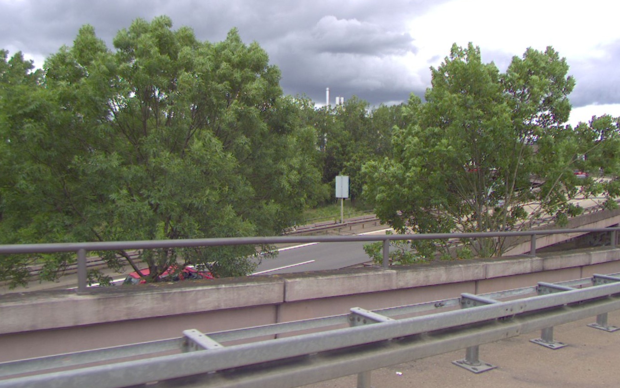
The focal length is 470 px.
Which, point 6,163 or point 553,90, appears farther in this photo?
point 553,90

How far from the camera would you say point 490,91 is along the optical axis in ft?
42.4

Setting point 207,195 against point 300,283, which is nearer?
point 207,195

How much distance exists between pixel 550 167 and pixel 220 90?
9.88 meters

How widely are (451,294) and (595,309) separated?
69.4 inches

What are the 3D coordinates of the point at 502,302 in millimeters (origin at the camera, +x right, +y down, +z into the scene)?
(2527, 1381, 6512)

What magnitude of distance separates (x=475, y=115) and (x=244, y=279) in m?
8.70

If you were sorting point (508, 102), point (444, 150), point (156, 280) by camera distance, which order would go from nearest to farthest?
point (156, 280) < point (444, 150) < point (508, 102)

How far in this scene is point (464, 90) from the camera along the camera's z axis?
40.9ft

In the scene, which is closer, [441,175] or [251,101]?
[251,101]

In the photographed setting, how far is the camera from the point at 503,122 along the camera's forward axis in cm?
1194

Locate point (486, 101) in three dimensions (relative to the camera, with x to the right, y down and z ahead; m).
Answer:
(4.41, -2.24, 12.40)

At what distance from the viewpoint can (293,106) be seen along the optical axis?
1020 centimetres

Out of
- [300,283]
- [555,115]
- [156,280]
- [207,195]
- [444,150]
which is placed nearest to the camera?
[207,195]

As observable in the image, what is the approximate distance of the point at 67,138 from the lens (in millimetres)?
11746

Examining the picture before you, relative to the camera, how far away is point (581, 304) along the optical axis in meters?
4.88

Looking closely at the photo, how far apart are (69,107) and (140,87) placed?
5.21 feet

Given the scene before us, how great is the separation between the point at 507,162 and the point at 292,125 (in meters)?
6.64

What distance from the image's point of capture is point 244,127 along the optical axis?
11313mm

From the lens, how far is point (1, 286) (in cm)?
1950

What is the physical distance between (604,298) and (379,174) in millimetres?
9450

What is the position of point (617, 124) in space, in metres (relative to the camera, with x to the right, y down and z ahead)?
(8.42, -1.84, 13.93)

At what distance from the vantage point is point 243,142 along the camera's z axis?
9.30 m
